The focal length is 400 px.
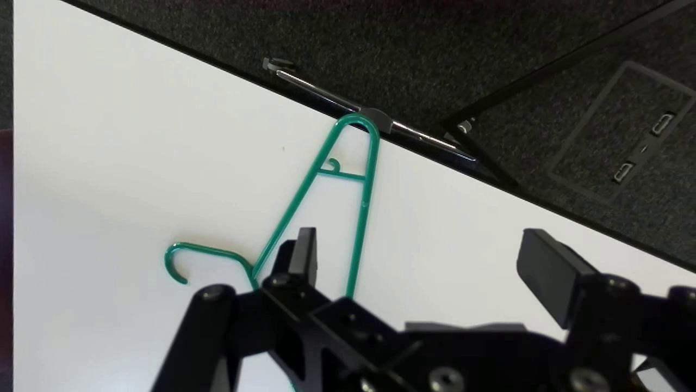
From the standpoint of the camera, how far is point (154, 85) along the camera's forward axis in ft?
1.276

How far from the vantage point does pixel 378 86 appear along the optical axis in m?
1.083

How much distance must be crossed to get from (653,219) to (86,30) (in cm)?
133.5

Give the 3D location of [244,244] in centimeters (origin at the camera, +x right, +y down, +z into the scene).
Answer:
(-11.7, 5.1, 44.0)

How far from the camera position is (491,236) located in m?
0.390

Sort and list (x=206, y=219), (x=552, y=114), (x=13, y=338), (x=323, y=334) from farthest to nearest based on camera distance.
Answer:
(x=552, y=114)
(x=13, y=338)
(x=206, y=219)
(x=323, y=334)

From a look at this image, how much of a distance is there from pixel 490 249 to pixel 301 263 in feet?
1.022

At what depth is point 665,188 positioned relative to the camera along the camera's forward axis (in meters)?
1.073

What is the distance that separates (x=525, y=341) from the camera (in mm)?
97

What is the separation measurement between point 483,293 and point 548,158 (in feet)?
2.648

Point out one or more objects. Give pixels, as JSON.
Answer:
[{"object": "hanger", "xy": [360, 234]}]

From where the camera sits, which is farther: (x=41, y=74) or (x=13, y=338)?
(x=13, y=338)

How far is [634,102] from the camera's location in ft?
3.288

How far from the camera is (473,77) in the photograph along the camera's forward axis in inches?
40.82

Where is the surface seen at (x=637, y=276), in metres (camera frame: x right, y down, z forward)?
(0.272, 0.075, 0.379)

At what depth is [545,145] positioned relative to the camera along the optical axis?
1.074 meters

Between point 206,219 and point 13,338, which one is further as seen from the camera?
point 13,338

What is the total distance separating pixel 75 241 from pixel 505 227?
0.491 m
